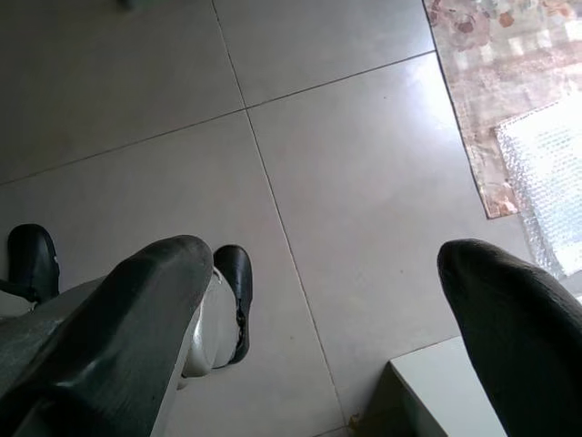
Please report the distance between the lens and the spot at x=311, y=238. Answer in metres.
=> Around 0.662 m.
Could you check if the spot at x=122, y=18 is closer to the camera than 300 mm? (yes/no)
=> No.
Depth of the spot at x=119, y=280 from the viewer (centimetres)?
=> Around 6.8 cm.
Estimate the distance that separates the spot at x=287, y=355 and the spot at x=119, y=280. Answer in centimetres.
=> Around 64.6 cm.
